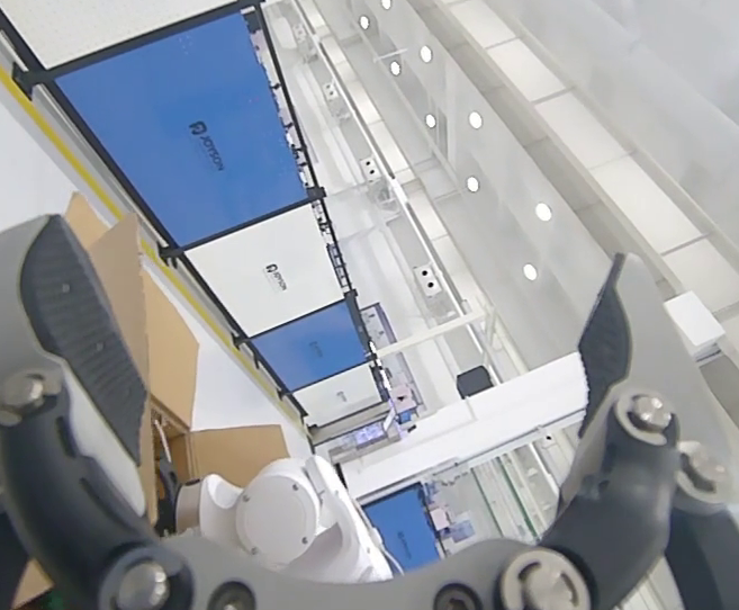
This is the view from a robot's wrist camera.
Operator: hey which is further back, the spot at <575, 214> or the spot at <110, 44>
Answer in a sentence.
Robot: The spot at <575, 214> is deeper.
Operator: Is the spot at <376, 449> more in the foreground than the spot at <61, 93>? True or false?
Robot: false
Operator: From where this photo was taken, how far away is the spot at <379, 484>? Answer in a sentence.
Robot: The depth is 6.49 m.
Operator: Work out how far the spot at <575, 214> is from the spot at <110, 44>. Tell me briefly.
Robot: Estimated: 6.12 m.
Operator: Could you estimate how far the spot at <101, 70> is from the camera? Answer in a sentence.
Robot: It's roughly 2.35 m from the lens.
Operator: Please tell me the depth of the spot at <255, 276> as seen from the camera. Tell me briefly.
Robot: Around 4.10 m.
